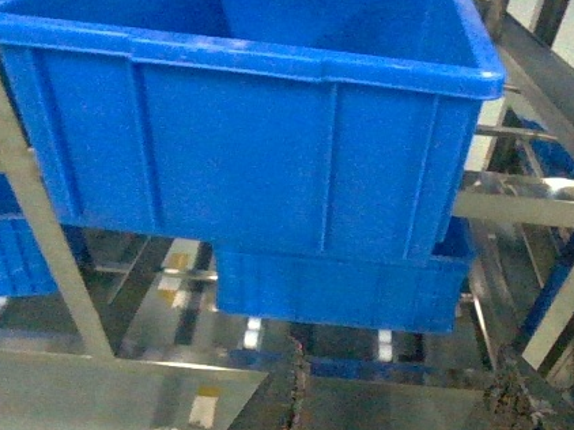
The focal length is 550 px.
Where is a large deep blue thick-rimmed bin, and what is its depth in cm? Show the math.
Pixel: (257, 91)
Edge pixels: (5, 60), (476, 118)
Size in pixels = sqrt((476 - 5)^2 + (118 - 60)^2) = 475 px
Actual size: about 31.8 cm
Depth = focal length * actual size / size in pixels = 550 * 31.8 / 475 = 36.8 cm
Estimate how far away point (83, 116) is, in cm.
38.1
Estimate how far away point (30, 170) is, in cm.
57.9
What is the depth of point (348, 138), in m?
0.376
